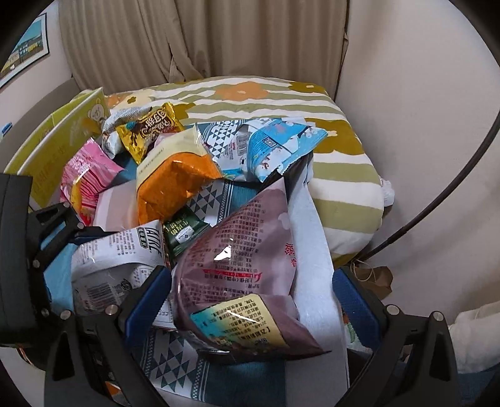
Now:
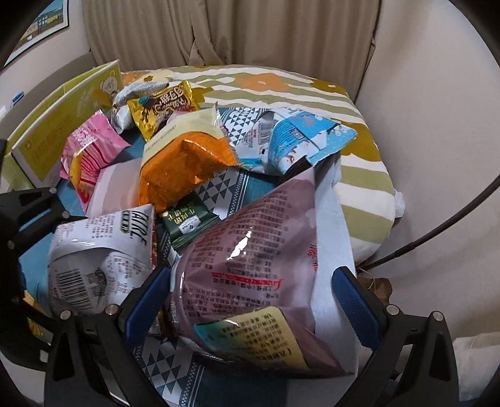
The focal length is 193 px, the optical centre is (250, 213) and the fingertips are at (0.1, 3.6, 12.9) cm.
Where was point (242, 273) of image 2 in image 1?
[227, 268]
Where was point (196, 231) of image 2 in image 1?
[191, 240]
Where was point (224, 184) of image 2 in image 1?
[211, 195]
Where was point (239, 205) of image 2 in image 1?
[226, 212]
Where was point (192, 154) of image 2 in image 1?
[182, 172]
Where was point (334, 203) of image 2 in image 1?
[306, 199]
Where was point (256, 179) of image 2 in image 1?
[240, 187]
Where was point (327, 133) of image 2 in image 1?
[298, 137]
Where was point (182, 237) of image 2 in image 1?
[179, 245]
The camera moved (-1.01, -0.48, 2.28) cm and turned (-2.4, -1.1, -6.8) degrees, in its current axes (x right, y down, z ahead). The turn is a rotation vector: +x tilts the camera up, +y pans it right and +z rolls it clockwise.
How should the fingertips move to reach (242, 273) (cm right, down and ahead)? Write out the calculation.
In image 1: (227, 268)
Lens distortion: too large to triangulate
Estimated depth ≈ 8.5 cm
Right of the camera = (x - centre x) × depth / focal length = (242 - 250) × 8.5 / 193 = -0.4 cm
Down from the camera = (y - centre y) × depth / focal length = (273 - 213) × 8.5 / 193 = 2.6 cm
Offset = (right, down, depth) - fingertips = (-0.4, 2.6, 8.5) - (0.1, 3.6, 12.9) = (-0.5, -1.0, -4.4) cm
Would closing now pinch that exact spot? no
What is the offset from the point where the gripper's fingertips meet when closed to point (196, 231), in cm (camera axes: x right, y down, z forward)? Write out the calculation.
In image 1: (191, 240)
Lens distortion: small
Corrected for the turn = (191, 240) rotated by (2.4, 1.1, 6.8) degrees = (193, 225)
Disparity in y = 225 - 231 = -6 px, too small to triangulate
Estimated depth ≈ 17.3 cm
Right of the camera ≈ -5.0 cm
Down from the camera ≈ 1.7 cm
Offset = (right, down, depth) - fingertips = (-5.0, 1.7, 17.3) - (0.1, 3.6, 12.9) = (-5.1, -1.9, 4.4) cm
Would closing now pinch that exact spot? no
